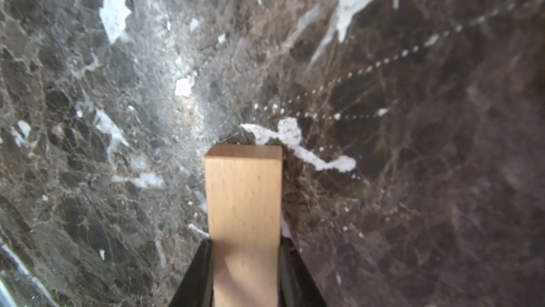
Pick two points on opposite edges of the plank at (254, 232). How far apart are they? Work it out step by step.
Real size ≈ 2.7 cm
Edges: (209, 232), (280, 232)
Apparent size = 280 - 209 = 71 px
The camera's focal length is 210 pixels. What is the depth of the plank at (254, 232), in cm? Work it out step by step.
Distance = focal length * real size / apparent size = 210 * 2.7 / 71 = 8.0 cm
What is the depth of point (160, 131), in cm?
9.7
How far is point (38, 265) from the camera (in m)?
0.138
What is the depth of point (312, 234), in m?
0.098
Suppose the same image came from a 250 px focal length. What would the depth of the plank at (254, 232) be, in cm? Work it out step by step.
Distance = focal length * real size / apparent size = 250 * 2.7 / 71 = 9.5 cm
